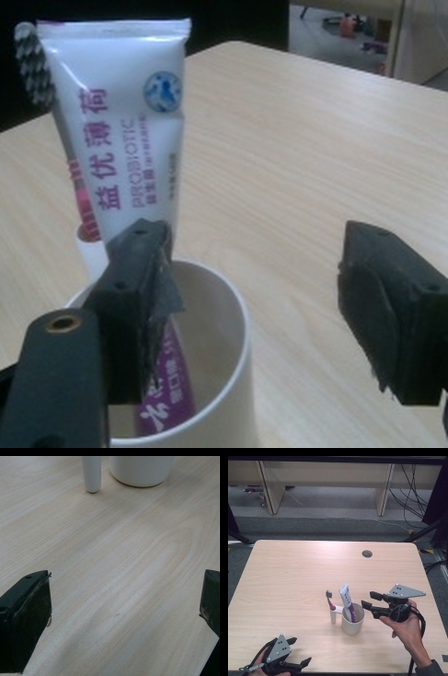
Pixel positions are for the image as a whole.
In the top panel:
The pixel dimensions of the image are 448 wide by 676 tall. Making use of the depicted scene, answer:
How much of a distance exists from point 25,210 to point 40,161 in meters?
0.088

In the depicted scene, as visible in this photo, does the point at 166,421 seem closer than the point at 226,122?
Yes

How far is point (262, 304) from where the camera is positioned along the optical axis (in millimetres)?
269

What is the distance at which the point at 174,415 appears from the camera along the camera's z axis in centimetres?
15.6

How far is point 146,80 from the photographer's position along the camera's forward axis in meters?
0.127

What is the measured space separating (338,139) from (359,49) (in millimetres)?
2250

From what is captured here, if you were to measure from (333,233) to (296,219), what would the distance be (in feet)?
0.109

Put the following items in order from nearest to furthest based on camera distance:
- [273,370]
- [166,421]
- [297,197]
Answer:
[166,421], [273,370], [297,197]

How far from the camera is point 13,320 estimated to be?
0.924ft

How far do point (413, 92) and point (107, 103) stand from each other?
0.448 m

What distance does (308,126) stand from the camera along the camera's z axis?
438 millimetres

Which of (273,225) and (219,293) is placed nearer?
(219,293)

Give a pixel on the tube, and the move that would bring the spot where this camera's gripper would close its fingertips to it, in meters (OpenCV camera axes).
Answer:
(122, 159), offset (-0.040, -0.027, 0.016)

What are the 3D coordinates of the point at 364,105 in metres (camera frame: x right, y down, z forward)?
(0.160, -0.134, 0.460)

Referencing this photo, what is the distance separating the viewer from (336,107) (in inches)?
18.29

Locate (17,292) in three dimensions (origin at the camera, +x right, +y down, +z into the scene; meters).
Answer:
(-0.155, 0.051, 0.302)

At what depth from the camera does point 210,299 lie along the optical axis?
171 millimetres

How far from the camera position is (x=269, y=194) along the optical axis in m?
0.356
